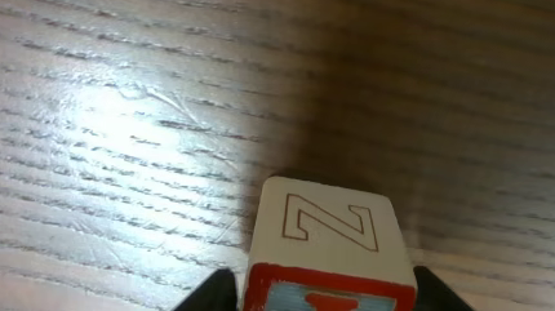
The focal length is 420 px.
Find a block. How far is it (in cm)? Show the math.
Pixel: (327, 303)
Opposite edges: (247, 275), (412, 305)
Size in the image = sqrt((412 - 247)**2 + (305 - 275)**2) = 168 px
Physical size ~ 3.0 cm
Depth = focal length * physical size / size in the image = 420 * 3.0 / 168 = 7.5 cm
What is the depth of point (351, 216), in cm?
8.8
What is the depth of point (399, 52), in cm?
8.6
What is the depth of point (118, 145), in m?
0.09
